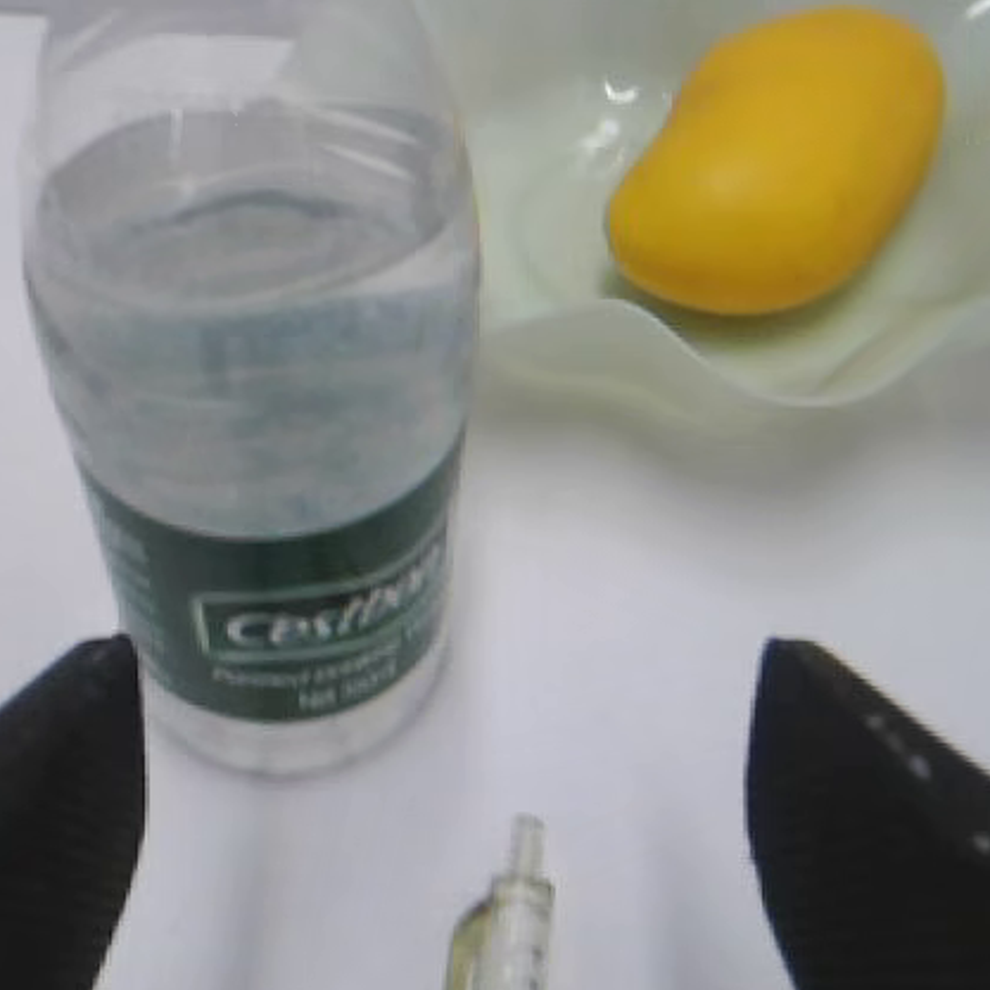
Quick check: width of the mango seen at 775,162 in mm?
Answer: 62 mm
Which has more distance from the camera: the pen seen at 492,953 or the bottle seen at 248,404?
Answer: the pen
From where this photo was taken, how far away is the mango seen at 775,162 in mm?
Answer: 265 mm
